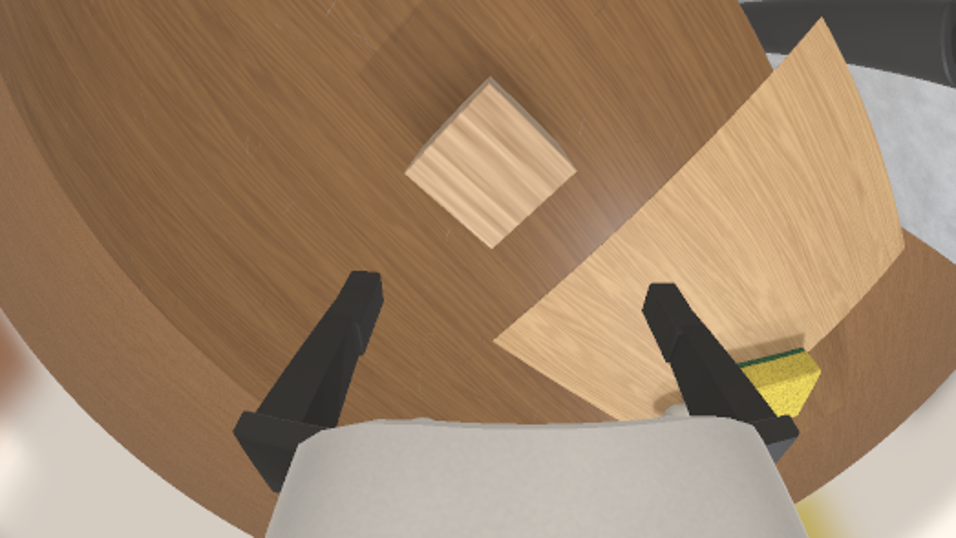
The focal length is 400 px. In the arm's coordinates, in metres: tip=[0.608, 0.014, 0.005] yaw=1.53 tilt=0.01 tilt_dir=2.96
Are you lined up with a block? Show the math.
Block: at (490, 163)
Going straight down, the gripper lands at: (507, 193)
Error right in the image ≈ -0.009 m
Error up in the image ≈ 0.015 m
Image right, in the arm's axes = (cos(yaw), sin(yaw)) = (cos(1.53), sin(1.53)) = (0.041, 0.999)
Image up, in the arm's axes = (-sin(yaw), cos(yaw)) = (-0.999, 0.041)
Move = error right · image right + error up · image up = -0.009 · (0.041, 0.999) + 0.015 · (-0.999, 0.041) = (-0.015, -0.008) m
Goal = tip + move = (0.608, 0.014) + (-0.015, -0.008) = (0.593, 0.006) m
Distance to move = √((-0.015)² + (-0.008)²) = 0.017 m
Lined up (within 0.02 m)? 0.017 < 0.02, so yes
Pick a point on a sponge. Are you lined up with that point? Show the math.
Sponge: at (783, 379)
Going straight down, the gripper lands at: (507, 193)
Error right in the image ≈ 0.276 m
Error up in the image ≈ -0.171 m
Image right, in the arm's axes = (cos(yaw), sin(yaw)) = (cos(1.53), sin(1.53)) = (0.041, 0.999)
Image up, in the arm's axes = (-sin(yaw), cos(yaw)) = (-0.999, 0.041)
Move = error right · image right + error up · image up = 0.276 · (0.041, 0.999) + (-0.171) · (-0.999, 0.041) = (0.182, 0.269) m
Goal = tip + move = (0.608, 0.014) + (0.182, 0.269) = (0.790, 0.283) m
Distance to move = √(0.182² + 0.269²) = 0.325 m
Lined up (within 0.02 m)? 0.325 ≥ 0.02, so no
